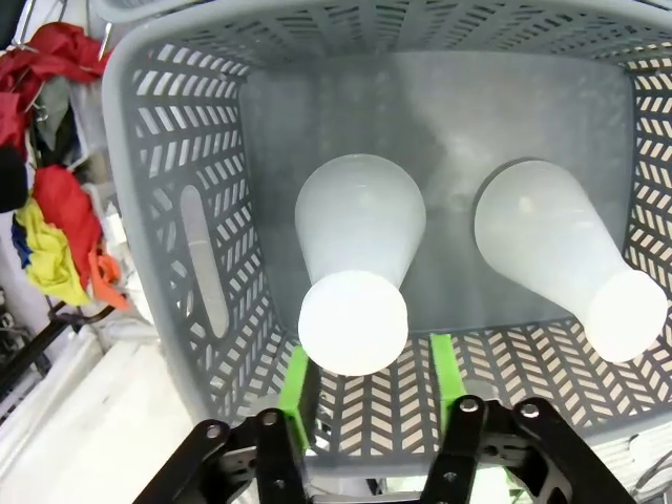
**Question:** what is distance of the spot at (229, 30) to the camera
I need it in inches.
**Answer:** 5.0 inches

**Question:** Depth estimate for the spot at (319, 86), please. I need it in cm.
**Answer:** 22.4 centimetres

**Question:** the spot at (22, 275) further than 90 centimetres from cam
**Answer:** yes

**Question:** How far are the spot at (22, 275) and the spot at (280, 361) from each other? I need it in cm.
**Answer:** 189.6 centimetres

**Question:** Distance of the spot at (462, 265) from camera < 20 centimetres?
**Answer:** no

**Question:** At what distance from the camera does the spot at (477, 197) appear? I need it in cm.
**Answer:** 24.2 centimetres

